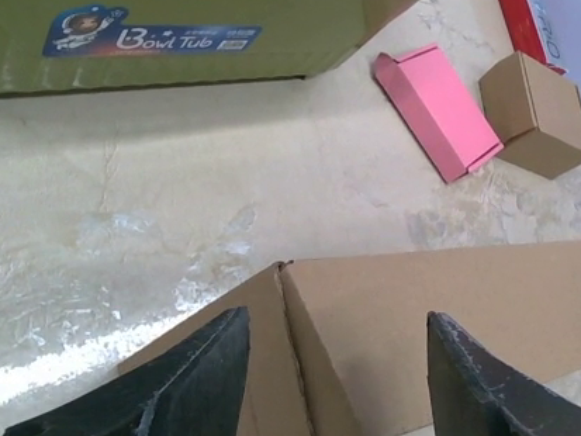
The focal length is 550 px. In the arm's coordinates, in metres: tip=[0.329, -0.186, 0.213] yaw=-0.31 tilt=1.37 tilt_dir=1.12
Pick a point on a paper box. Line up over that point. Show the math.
Paper box: at (336, 367)
Where the gripper would land: (289, 344)
Offset right in the picture ≈ 0.012 m
Offset up in the picture ≈ -0.007 m
Picture right, in the arm's axes = (cos(yaw), sin(yaw)) = (cos(-0.31), sin(-0.31)) = (0.952, -0.305)
Picture up, in the arm's axes = (-sin(yaw), cos(yaw)) = (0.305, 0.952)
Move = offset right × picture right + offset up × picture up = 0.012 × (0.952, -0.305) + (-0.007) × (0.305, 0.952) = (0.009, -0.010) m
New position = tip + move = (0.329, -0.186) + (0.009, -0.010) = (0.338, -0.196) m
Distance to move = √(0.009² + (-0.010)²) = 0.013 m
Lined up before moving (within 0.02 m)? 0.013 < 0.02, so yes
